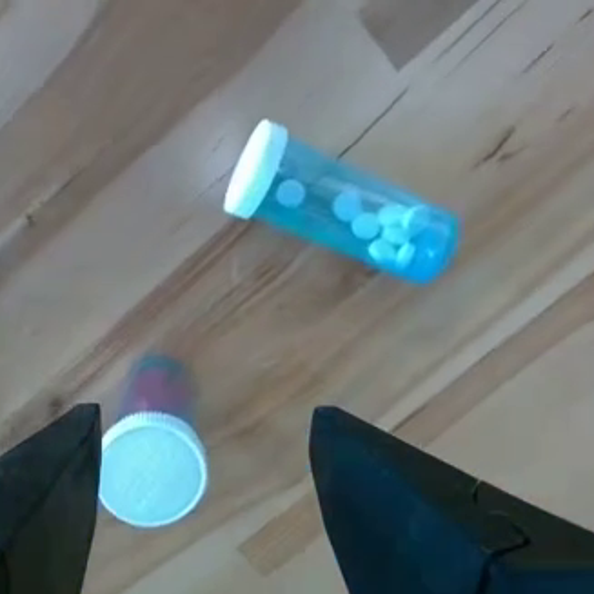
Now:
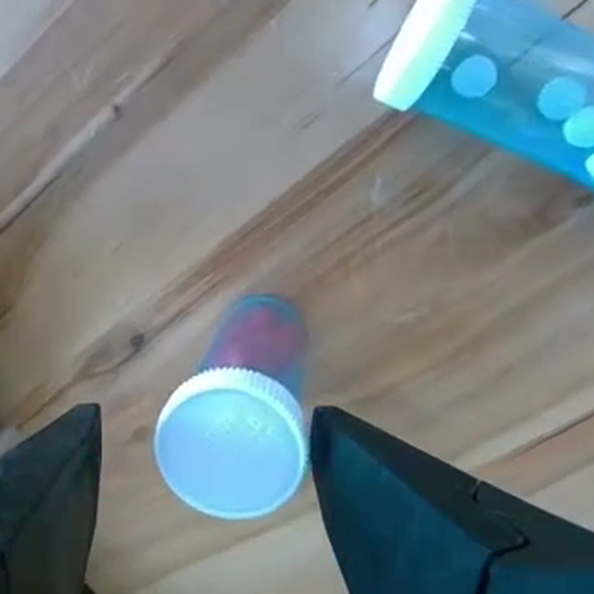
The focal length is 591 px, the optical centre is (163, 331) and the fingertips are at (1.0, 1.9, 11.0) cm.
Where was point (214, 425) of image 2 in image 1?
[138, 456]
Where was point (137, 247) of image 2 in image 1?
[51, 327]
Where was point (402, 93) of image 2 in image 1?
[243, 207]
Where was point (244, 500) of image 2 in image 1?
[160, 515]
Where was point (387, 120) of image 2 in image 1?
[234, 224]
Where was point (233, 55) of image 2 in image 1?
[119, 177]
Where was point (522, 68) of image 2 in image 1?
[317, 189]
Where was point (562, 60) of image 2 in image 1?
[341, 185]
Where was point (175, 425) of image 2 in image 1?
[108, 458]
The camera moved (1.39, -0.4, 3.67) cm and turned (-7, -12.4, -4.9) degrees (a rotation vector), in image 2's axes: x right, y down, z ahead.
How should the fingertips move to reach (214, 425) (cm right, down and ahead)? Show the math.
Match in image 1: (138, 456)
Lens distortion: small
Without the rotation = (138, 456) rotated by (7, 12.4, 4.9) degrees = (259, 386)
Shift in x = 259 − 214 = 45 px
Pixels from centre = 259 − 163 = 96 px
Depth = (focal length × move right − pixels from centre × move ahead) ÷ shift = (591 × 1.39 − 96 × 3.67) ÷ 45 = (821.49 − 352.32) ÷ 45 = 469.17 ÷ 45 = 10.4 cm
Right of the camera = (x − centre x) × depth ÷ focal length = (214 − 163) × 10.4 ÷ 591 = 0.9 cm
Down from the camera = (y − centre y) × depth ÷ focal length = (425 − 331) × 10.4 ÷ 591 = 1.7 cm
From the fingertips = (right, down, depth) − fingertips = (0.9, 1.7, 10.4) − (1.0, 1.9, 11.0) = (-0.1, -0.2, -0.6) cm
Would the fingertips close on that exact spot? yes
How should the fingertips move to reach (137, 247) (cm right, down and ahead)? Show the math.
Match in image 1: (51, 327)
Lens distortion: small
Without the rotation = (51, 327) rotated by (7, 12.4, 4.9) degrees = (184, 251)
Shift in x = 184 − 137 = 47 px
Pixels from centre = 184 − 163 = 21 px
Depth = (focal length × move right − pixels from centre × move ahead) ÷ shift = (591 × 1.39 − 21 × 3.67) ÷ 47 = (821.49 − 77.07) ÷ 47 = 744.42 ÷ 47 = 15.8 cm
Right of the camera = (x − centre x) × depth ÷ focal length = (137 − 163) × 15.8 ÷ 591 = -0.7 cm
Down from the camera = (y − centre y) × depth ÷ focal length = (247 − 331) × 15.8 ÷ 591 = -2.2 cm
From the fingertips = (right, down, depth) − fingertips = (-0.7, -2.2, 15.8) − (1.0, 1.9, 11.0) = (-1.7, -4.1, 4.8) cm
Would the fingertips close on that exact spot? no
